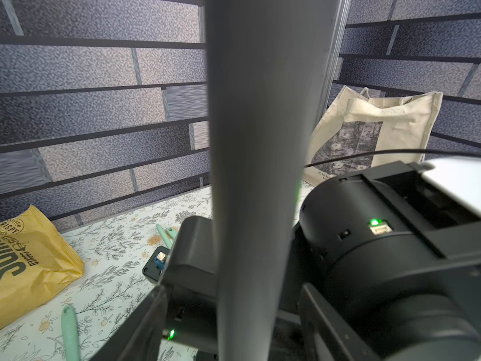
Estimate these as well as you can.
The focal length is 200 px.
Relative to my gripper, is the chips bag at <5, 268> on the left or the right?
I'm going with left.
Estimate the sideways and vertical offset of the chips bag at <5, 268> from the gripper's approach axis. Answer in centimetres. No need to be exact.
The gripper should go 36 centimetres left and 18 centimetres down.
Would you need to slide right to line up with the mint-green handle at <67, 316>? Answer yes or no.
no
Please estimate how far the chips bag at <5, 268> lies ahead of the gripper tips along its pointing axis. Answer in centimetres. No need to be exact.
About 17 centimetres along the axis.
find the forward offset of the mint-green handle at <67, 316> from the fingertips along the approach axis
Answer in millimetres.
138 millimetres forward.
